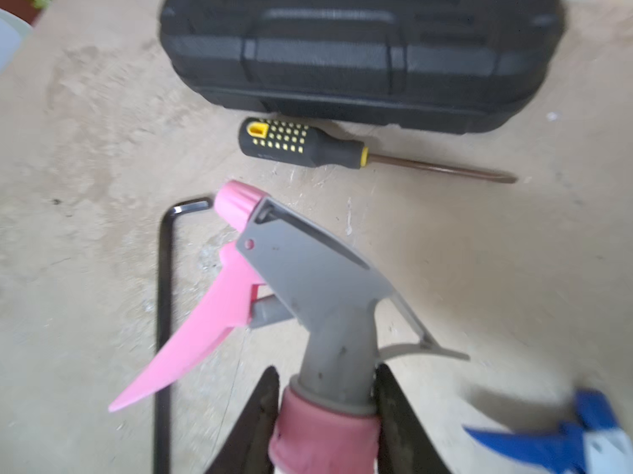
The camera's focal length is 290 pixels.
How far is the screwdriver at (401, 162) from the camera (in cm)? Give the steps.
Physical size ≈ 19.1 cm
Edges: (238, 133), (513, 183)
Apparent size = √((513 − 238)² + (183 − 133)²) = 280 px
Distance = focal length × physical size ÷ apparent size = 290 × 19.1 ÷ 280 = 19.8 cm
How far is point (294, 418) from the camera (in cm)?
7.6
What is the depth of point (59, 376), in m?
0.211
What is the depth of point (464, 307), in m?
0.176
